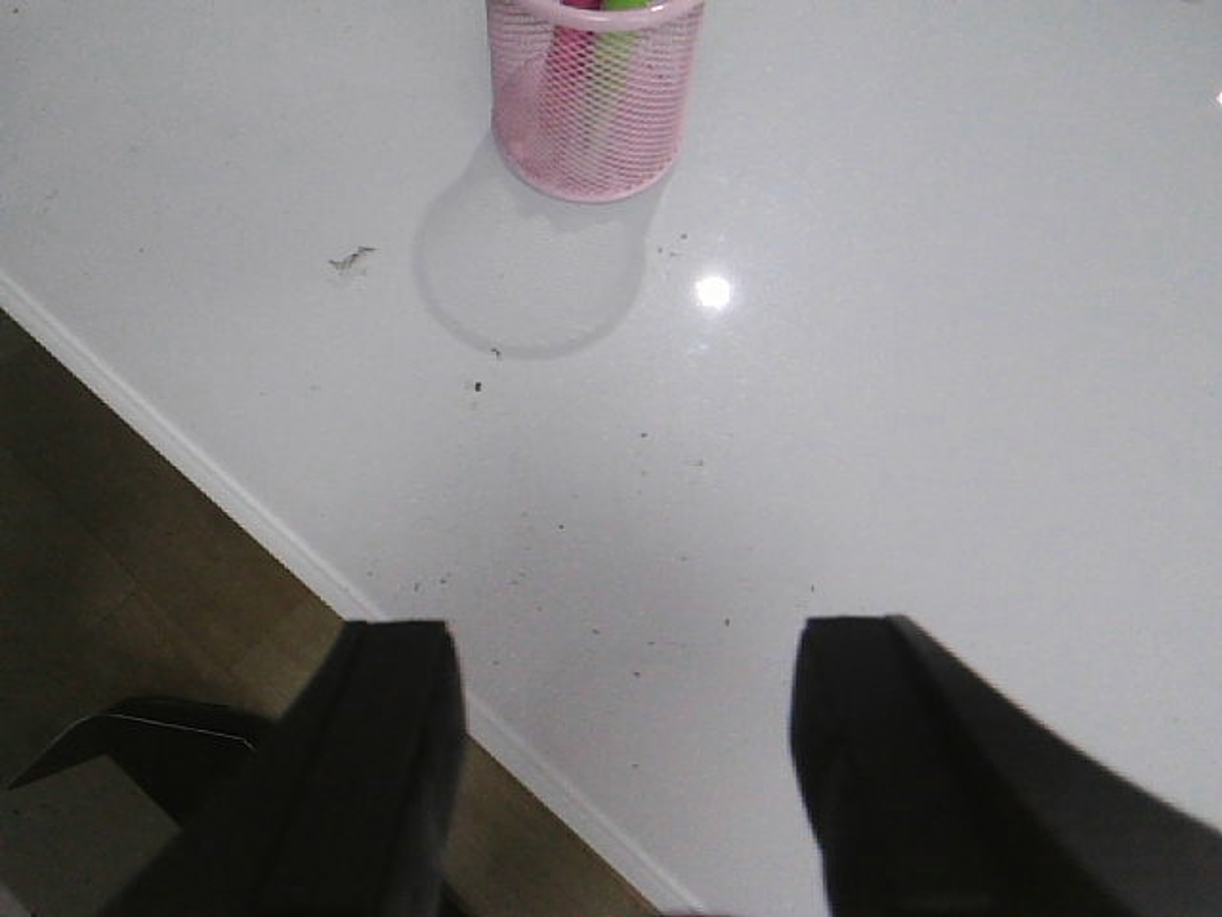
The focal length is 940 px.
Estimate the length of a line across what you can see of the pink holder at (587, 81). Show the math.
Actual size ≈ 7.4 cm
Opposite edges: (495, 101), (686, 101)
Size in the image = 686 − 495 = 191 px
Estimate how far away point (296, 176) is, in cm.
38.8
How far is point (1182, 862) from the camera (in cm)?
6.9
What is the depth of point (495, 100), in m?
0.37
